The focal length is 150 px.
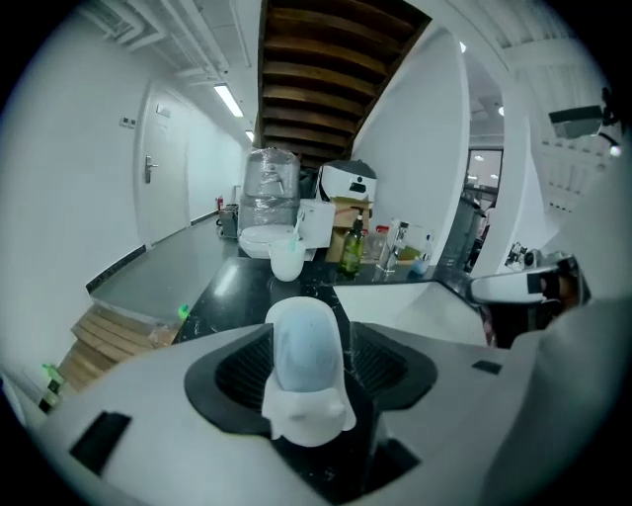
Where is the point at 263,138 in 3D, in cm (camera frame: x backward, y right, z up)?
(-171.0, -72.5, 157.8)

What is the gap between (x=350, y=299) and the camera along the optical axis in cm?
37.7

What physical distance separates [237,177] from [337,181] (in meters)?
4.494

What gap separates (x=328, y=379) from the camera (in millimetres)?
117

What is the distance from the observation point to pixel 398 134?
1096mm

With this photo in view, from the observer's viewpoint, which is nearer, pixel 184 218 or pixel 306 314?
pixel 306 314

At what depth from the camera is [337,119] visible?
1494 millimetres

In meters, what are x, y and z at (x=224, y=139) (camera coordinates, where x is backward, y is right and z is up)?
(-2.891, -2.298, 2.856)

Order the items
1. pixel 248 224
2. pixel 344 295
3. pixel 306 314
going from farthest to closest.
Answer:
pixel 248 224 → pixel 344 295 → pixel 306 314

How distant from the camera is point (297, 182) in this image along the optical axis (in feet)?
4.319

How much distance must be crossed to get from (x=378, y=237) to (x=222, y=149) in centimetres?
414.7

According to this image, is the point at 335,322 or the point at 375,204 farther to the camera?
the point at 375,204

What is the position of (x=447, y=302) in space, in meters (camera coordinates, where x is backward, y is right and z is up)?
(-0.373, 0.426, -0.163)

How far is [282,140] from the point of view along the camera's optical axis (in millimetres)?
1850

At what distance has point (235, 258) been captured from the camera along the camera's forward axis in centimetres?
40.4

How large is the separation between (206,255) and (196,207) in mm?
1512

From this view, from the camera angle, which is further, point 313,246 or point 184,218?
point 184,218

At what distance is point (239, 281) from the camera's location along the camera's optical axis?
1.038 feet

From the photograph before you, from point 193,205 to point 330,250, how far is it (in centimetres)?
273.5

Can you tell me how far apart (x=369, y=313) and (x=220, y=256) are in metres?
1.808

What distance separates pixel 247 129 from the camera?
3.270 metres

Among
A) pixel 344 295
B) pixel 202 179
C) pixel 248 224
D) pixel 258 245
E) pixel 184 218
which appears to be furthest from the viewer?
pixel 202 179

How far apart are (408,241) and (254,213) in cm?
123.5
